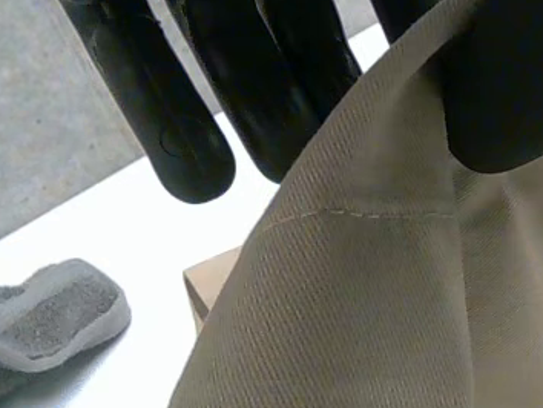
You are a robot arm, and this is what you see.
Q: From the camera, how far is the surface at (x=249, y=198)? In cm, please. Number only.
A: 49.2
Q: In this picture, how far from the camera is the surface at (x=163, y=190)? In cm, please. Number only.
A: 58.7
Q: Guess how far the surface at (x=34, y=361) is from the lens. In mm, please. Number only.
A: 341
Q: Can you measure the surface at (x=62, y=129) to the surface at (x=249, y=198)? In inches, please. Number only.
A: 11.0
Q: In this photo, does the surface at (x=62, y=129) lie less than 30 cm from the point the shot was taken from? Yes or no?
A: no
